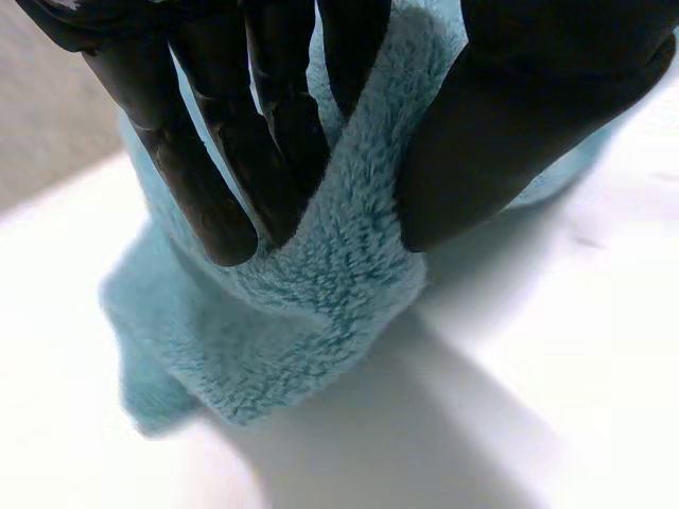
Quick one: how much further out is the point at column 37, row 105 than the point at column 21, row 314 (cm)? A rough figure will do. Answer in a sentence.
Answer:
Seen from the camera, the point at column 37, row 105 lies further off than the point at column 21, row 314 by about 24 cm.
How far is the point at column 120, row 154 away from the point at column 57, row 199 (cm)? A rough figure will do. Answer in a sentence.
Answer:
distance from the point at column 120, row 154 to the point at column 57, row 199 is roughly 12 cm
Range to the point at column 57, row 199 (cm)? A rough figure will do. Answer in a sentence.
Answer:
The z-distance from the camera to the point at column 57, row 199 is 64 cm.
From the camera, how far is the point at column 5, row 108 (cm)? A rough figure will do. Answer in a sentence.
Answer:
The point at column 5, row 108 appears at a camera distance of 58 cm.
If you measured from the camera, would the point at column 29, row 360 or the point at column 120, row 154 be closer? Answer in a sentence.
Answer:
The nearer to the camera, of the point at column 29, row 360 and the point at column 120, row 154, is the point at column 29, row 360.
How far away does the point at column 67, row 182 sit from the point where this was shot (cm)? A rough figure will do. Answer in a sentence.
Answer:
In this image, the depth of the point at column 67, row 182 is roughly 65 cm.
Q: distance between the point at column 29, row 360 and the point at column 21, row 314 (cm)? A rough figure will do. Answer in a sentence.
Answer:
The direct distance between the point at column 29, row 360 and the point at column 21, row 314 works out to 7 cm.
